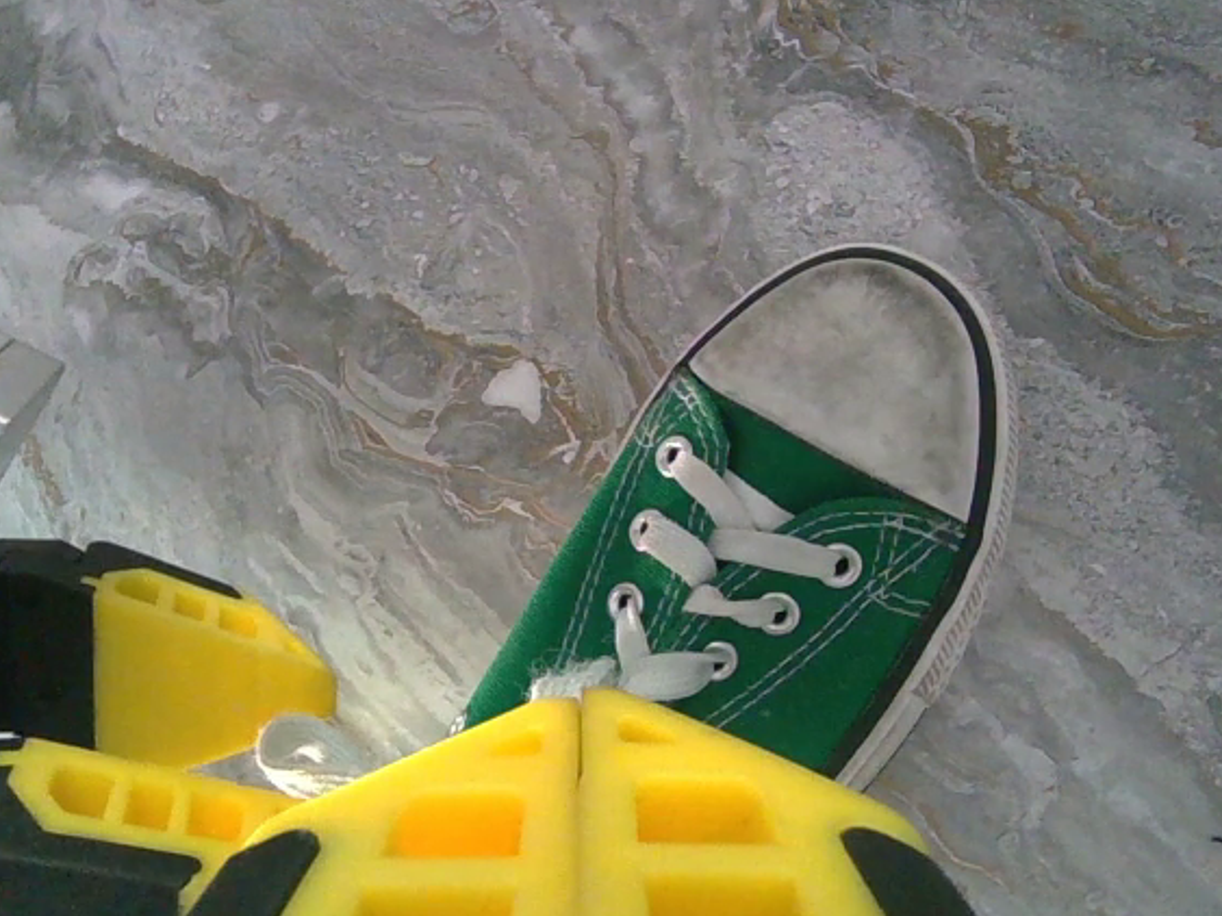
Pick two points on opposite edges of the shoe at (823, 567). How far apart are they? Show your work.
Physical size ≈ 8.7 cm
Edge pixels: (622, 449), (963, 650)
Apparent size = sqrt((963 - 622)^2 + (650 - 449)^2) = 396 px
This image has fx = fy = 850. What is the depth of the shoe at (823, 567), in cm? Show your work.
Distance = focal length * physical size / apparent size = 850 * 8.7 / 396 = 18.7 cm
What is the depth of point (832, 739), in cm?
17.8
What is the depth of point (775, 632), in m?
0.184
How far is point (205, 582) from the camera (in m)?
0.220
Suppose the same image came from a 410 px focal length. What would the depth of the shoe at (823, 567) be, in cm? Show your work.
Distance = focal length * physical size / apparent size = 410 * 8.7 / 396 = 9.0 cm
